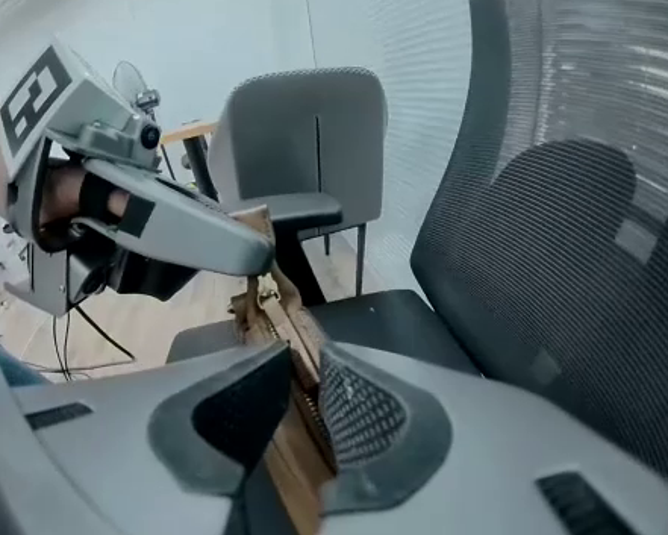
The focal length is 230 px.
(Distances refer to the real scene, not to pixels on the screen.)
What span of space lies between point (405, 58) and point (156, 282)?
28.37 inches

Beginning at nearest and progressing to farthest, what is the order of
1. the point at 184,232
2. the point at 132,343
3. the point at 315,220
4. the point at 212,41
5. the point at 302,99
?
the point at 184,232
the point at 315,220
the point at 302,99
the point at 132,343
the point at 212,41

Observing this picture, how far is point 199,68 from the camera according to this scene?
1493 millimetres

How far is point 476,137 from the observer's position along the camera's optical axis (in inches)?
8.81

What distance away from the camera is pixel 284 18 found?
107.1 centimetres

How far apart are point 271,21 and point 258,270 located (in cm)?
262.3

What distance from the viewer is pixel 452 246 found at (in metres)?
0.288

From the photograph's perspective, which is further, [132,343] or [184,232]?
[132,343]

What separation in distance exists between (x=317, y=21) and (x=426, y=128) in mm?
894

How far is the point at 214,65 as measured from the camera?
5.010ft

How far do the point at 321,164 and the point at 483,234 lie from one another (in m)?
0.342

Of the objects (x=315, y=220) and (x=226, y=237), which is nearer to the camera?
(x=226, y=237)

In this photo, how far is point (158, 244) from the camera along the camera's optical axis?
0.087 m

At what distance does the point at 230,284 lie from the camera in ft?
3.665

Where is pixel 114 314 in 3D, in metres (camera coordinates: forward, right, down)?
(0.933, -1.181, 0.313)

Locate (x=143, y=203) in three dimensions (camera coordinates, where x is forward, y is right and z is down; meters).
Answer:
(0.078, -0.084, -0.026)

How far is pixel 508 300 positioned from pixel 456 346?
14.1 cm

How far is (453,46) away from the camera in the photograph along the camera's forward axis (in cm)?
32.2

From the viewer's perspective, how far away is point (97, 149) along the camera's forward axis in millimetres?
70

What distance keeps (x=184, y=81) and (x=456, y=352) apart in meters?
2.839

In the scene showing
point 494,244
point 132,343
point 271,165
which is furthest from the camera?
point 132,343

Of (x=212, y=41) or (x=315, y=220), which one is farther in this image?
(x=212, y=41)

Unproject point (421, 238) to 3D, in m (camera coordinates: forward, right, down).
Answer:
(0.334, 0.131, -0.040)
